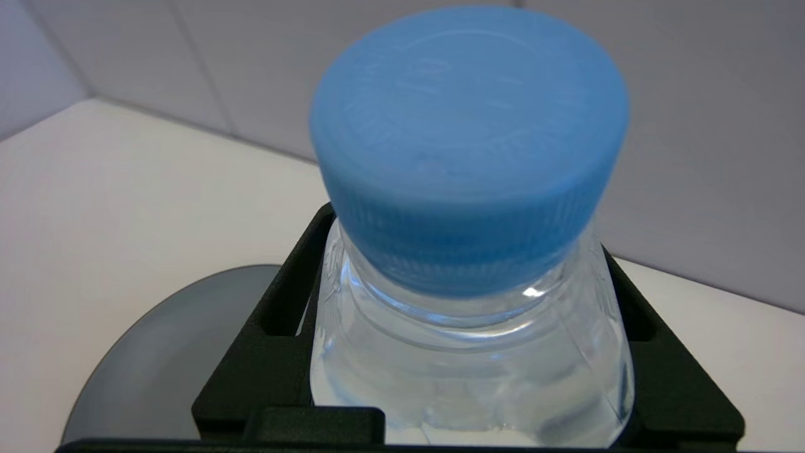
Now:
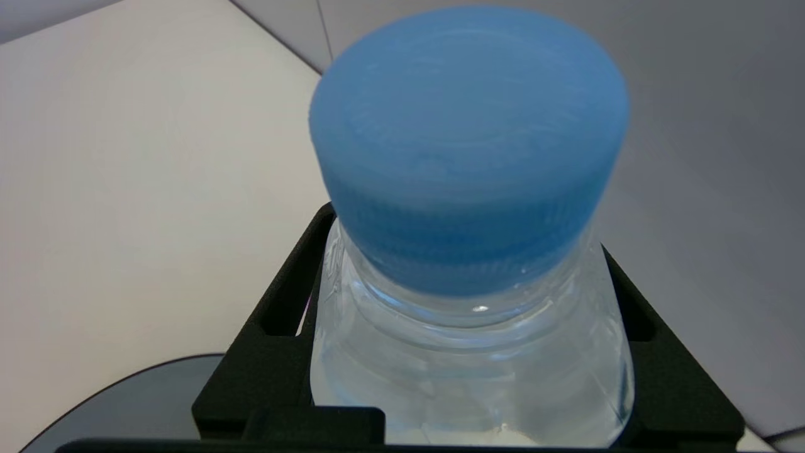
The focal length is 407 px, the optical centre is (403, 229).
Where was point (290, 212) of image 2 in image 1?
[223, 219]
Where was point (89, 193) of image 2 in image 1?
[56, 254]
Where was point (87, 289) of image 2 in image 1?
[88, 302]
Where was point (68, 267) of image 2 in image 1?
[64, 297]
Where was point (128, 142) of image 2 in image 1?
[73, 216]
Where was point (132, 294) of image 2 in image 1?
[126, 294]
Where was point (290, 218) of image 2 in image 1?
[224, 222]
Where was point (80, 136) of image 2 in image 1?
[24, 224]
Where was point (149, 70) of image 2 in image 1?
[66, 168]
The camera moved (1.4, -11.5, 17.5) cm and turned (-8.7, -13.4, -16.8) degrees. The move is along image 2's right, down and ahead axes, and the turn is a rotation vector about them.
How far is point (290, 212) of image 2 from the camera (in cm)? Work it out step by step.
Match in image 1: (223, 219)
Lens distortion: small
Without the rotation = (223, 219) rotated by (8.7, 13.4, 16.8) degrees = (343, 124)
Shift in y = 124 - 212 = -88 px
Pixels from centre = 124 - 229 = -105 px
Depth = (focal length * move down - pixels from centre * move ahead) / shift = (407 * (-11.5) - (-105) * 17.5) / (-88) = (-4680.5 - (-1837.5)) / (-88) = -2843 / (-88) = 32.3 cm
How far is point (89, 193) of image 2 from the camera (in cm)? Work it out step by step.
Match in image 1: (56, 254)
Lens distortion: small
Without the rotation = (56, 254) rotated by (8.7, 13.4, 16.8) degrees = (204, 118)
Shift in x = 204 - 89 = 115 px
Pixels from centre = 204 - 403 = -199 px
Depth = (focal length * move right - pixels from centre * move ahead) / shift = (407 * 1.4 - (-199) * 17.5) / 115 = (569.8 - (-3482.5)) / 115 = 4052.3 / 115 = 35.2 cm
